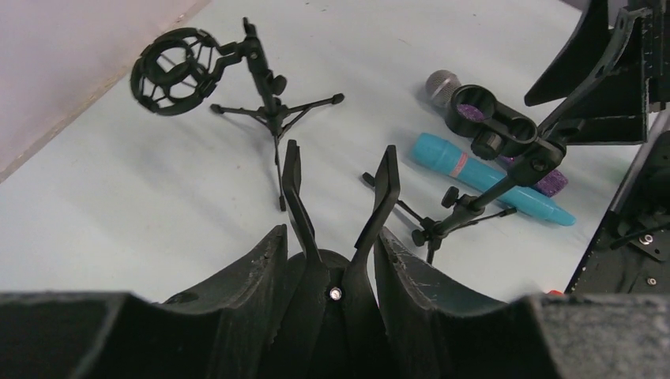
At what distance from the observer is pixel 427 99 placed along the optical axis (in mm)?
528

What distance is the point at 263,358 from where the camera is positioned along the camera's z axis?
0.271ft

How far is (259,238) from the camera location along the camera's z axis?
456 millimetres

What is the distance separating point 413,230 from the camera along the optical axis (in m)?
0.463

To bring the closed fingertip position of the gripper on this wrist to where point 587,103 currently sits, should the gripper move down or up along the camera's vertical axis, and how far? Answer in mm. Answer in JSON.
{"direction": "up", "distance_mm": 87}

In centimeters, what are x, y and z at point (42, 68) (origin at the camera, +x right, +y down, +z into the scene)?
(-40.0, -16.5, 45.7)

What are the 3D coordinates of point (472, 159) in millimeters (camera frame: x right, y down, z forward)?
(185, -42, 465)

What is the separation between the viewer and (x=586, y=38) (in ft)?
1.052

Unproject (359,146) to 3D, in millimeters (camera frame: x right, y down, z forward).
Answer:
(32, -64, 501)

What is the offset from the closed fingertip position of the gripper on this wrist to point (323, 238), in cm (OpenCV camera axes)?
(-1.7, 4.7, 30.8)

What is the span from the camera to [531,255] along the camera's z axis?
0.456 meters

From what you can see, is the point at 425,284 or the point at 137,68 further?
the point at 137,68

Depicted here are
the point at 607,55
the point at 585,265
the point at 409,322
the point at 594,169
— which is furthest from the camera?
the point at 594,169

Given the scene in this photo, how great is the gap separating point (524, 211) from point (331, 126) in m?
0.295

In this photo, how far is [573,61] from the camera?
33.6 cm

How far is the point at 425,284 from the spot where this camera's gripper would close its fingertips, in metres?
0.071

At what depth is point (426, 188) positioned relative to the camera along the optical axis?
1.585 ft

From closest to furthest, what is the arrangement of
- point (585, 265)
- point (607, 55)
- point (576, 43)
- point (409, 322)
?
point (409, 322) → point (607, 55) → point (576, 43) → point (585, 265)

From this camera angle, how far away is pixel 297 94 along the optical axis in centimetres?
52.7

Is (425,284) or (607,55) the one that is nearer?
(425,284)

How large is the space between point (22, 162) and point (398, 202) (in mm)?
544

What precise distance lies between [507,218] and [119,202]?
0.540 meters

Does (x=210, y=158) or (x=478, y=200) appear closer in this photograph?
(x=478, y=200)

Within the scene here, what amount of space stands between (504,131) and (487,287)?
30.2 cm

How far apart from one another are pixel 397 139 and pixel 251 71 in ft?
0.797

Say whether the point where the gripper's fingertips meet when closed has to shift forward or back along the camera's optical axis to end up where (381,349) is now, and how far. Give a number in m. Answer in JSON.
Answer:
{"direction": "back", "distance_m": 0.065}

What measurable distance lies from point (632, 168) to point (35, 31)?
83.8 cm
